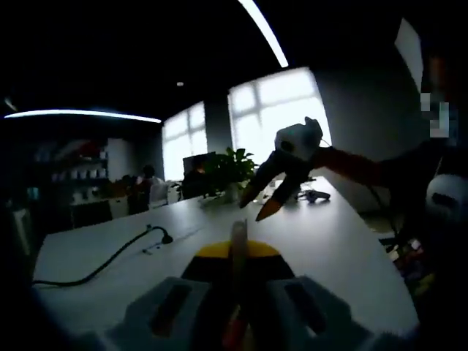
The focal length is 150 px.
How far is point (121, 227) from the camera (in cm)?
54.2
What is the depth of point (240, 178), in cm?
103.9
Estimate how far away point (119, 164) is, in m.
3.642
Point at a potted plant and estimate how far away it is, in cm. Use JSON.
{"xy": [229, 170], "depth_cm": 104.4}
